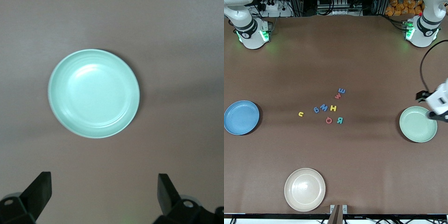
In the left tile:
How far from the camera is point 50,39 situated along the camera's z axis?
1.275ft

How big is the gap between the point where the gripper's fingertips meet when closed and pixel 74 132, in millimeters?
283

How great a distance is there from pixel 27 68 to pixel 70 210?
43.0cm

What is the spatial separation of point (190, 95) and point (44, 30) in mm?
347

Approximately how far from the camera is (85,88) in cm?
41.5

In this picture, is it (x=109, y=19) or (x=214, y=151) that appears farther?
(x=214, y=151)

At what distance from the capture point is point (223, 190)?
0.485 m

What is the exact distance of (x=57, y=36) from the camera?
386 mm

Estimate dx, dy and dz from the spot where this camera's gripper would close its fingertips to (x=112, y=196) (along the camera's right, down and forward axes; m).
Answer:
(0.007, 0.182, 0.356)

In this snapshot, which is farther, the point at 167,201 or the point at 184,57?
the point at 184,57

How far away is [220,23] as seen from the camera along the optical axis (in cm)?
35.4

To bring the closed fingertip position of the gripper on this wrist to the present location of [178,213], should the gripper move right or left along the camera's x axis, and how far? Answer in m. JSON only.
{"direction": "right", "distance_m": 0.042}

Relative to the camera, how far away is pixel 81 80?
41.0cm

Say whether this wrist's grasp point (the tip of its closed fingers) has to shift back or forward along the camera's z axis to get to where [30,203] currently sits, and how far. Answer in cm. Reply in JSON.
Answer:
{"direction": "back", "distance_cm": 4.8}

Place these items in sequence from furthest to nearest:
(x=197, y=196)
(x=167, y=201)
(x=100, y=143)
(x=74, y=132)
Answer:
(x=197, y=196) > (x=100, y=143) > (x=74, y=132) > (x=167, y=201)

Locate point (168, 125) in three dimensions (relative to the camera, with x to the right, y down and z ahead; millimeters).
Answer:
(136, 32, 433)

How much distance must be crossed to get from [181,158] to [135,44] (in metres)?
0.301

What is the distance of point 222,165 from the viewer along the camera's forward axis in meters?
0.459

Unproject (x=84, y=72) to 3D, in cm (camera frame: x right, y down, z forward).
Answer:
(-6.1, -8.8, 40.3)

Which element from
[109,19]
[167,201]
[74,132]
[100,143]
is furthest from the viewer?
[100,143]

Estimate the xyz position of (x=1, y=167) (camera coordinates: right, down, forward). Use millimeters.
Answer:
(-313, 158, 514)

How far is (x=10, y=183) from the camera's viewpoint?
53.1 centimetres

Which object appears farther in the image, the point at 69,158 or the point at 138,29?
the point at 69,158

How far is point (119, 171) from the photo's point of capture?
48.8 cm

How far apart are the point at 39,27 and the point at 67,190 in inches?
16.88

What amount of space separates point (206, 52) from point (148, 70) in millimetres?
125

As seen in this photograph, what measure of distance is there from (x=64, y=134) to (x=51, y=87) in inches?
5.06
